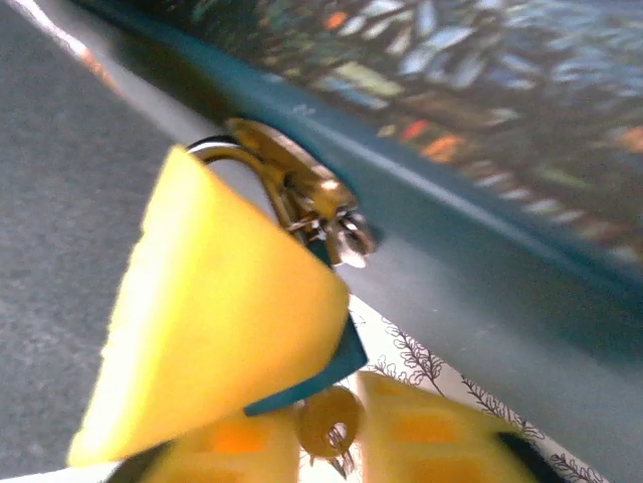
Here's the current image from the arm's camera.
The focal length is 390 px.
The distance from the fingertips to the metal hasp at 313,205 is 0.050 m.
